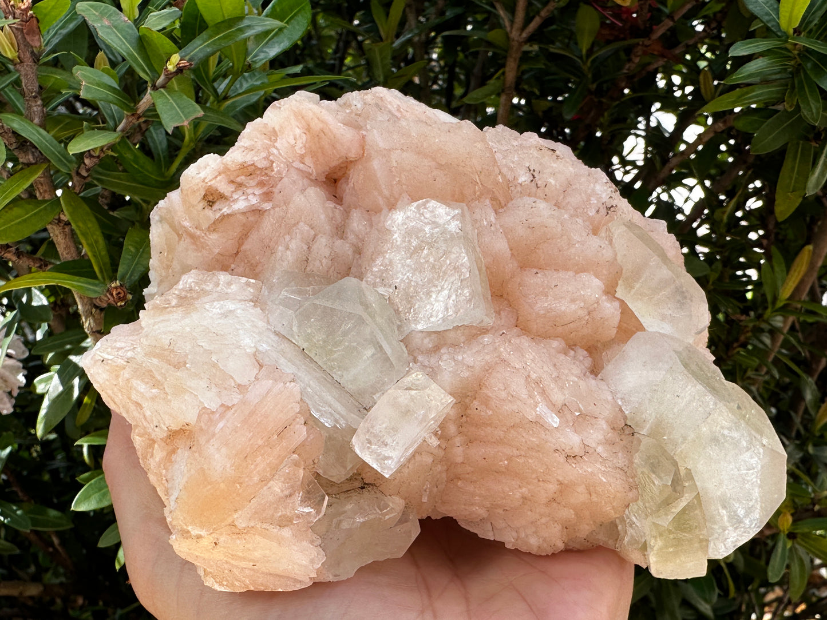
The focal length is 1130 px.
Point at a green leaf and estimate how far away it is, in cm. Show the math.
Location: (226, 35)
Opposite edges: (180, 55), (280, 22)
Size in pixels = √((280 - 180)² + (55 - 22)²) = 105 px
True size ≈ 4.0 cm
Depth = focal length × true size / size in pixels = 1130 × 4.0 / 105 = 43.0 cm
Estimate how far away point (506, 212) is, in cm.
43.7
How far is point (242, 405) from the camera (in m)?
0.375
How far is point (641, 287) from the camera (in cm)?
43.7
